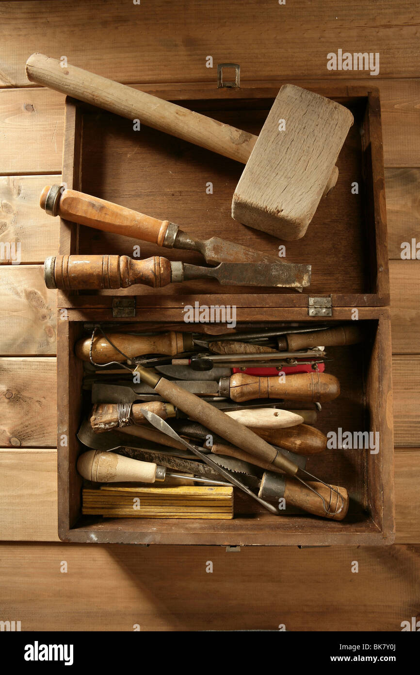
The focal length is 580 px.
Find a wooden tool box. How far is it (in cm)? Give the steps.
Pixel: (327, 298)
Edges: (179, 86), (307, 545)
Apparent size = sqrt((307 - 179)^2 + (545 - 86)^2) = 477 px
Physical size ≈ 52.0 cm
Distance = focal length * physical size / apparent size = 580 * 52.0 / 477 = 63.2 cm
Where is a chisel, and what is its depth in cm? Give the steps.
Pixel: (149, 227)
Edges: (41, 197), (309, 276)
Apparent size = sqrt((309 - 41)^2 + (276 - 197)^2) = 279 px
Physical size ≈ 28.4 cm
Distance = focal length * physical size / apparent size = 580 * 28.4 / 279 = 59.0 cm
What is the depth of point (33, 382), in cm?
70.3
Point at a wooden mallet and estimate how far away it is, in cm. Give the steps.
Pixel: (266, 156)
Edges: (26, 64), (336, 177)
Apparent size = sqrt((336 - 26)^2 + (177 - 64)^2) = 330 px
Physical size ≈ 34.2 cm
Distance = focal length * physical size / apparent size = 580 * 34.2 / 330 = 60.1 cm
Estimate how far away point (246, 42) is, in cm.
71.3
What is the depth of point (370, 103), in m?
0.624
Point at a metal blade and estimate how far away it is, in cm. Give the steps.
Pixel: (205, 458)
Edges: (141, 411), (278, 514)
Apparent size = sqrt((278 - 141)^2 + (514 - 411)^2) = 171 px
Physical size ≈ 17.5 cm
Distance = focal length * physical size / apparent size = 580 * 17.5 / 171 = 59.4 cm
